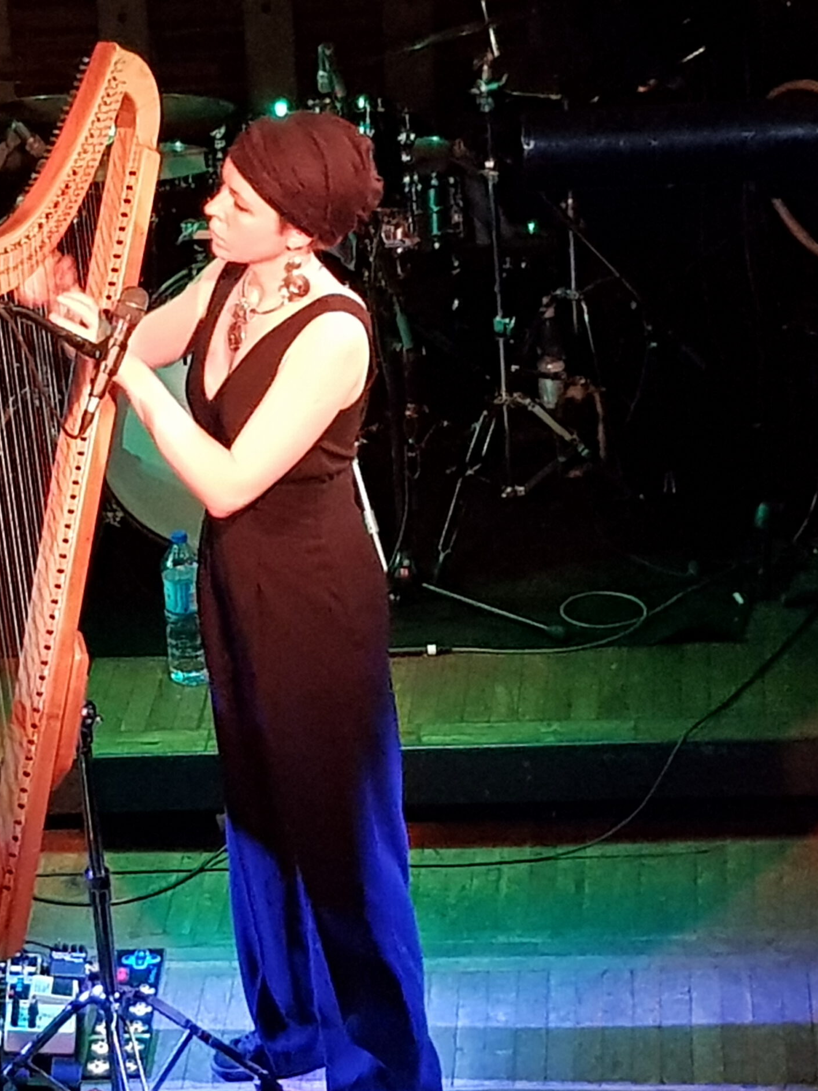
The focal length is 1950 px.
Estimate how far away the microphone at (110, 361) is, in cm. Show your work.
Edges: (142, 288), (74, 434)
Actual size parallel to the image plane ≈ 22.3 cm
Size in the image = √((142 - 74)² + (434 - 288)²) = 161 px
Depth = focal length · actual size / size in the image = 1950 · 22.3 / 161 = 270.1 cm
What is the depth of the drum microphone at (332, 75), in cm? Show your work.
Edges: (320, 43), (336, 101)
Actual size parallel to the image plane ≈ 16.1 cm
Size in the image = √((336 - 320)² + (101 - 43)²) = 60 px
Depth = focal length · actual size / size in the image = 1950 · 16.1 / 60 = 523.3 cm
